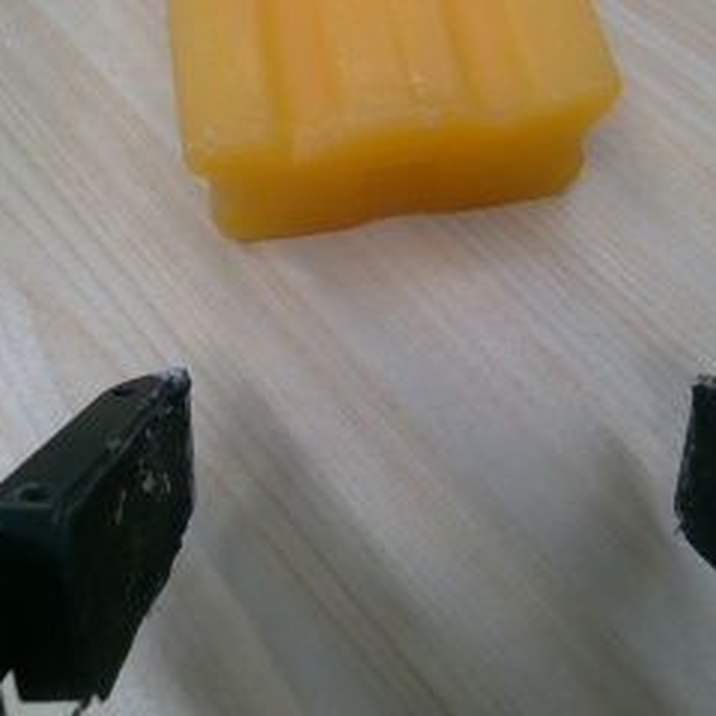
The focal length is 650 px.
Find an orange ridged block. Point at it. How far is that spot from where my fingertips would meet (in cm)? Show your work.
Where the fingertips would meet: pixel (423, 395), depth ≈ 11.2 cm
Orange ridged block: pixel (374, 108), depth ≈ 10.6 cm
Ahead = object depth - fingertip depth = 10.6 - 11.2 = -0.6 cm
Right of the fingertips ≈ -0.8 cm
Down from the fingertips ≈ -4.7 cm
Distance = √(ahead² + right² + down²) = √((-0.6)² + (-0.8)² + (-4.7)²) = 4.8 cm
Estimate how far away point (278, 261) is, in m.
0.13
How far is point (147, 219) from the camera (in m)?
0.13
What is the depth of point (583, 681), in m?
0.11
